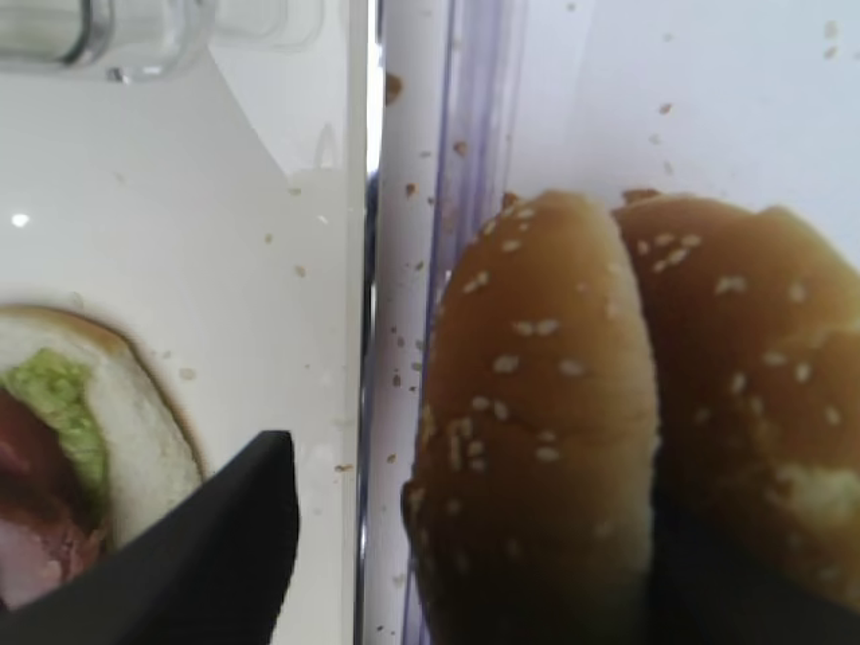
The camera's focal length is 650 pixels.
Suppose the plain bun seen at (750, 301) and the crumb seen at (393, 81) traded spots. Would the plain bun seen at (750, 301) then be nearer the camera than the crumb?
Answer: no
Which of the plain bun seen at (750, 301) or the crumb does not have the other one to its left, from the camera's view?
Answer: the crumb
Suppose the image is a map with north at the bottom. Is the crumb north of the pale bottom bun seen at (153, 469)?
Answer: no
Suppose a tracker confused the two and placed the crumb at the plain bun seen at (750, 301)'s location. In the image, is its error toward the right or left?
Answer: right
If a photographer sorted just the pale bottom bun seen at (153, 469) and the plain bun seen at (750, 301) into near and far layers, would the pale bottom bun seen at (153, 469) go in the background or the foreground?
Answer: the background
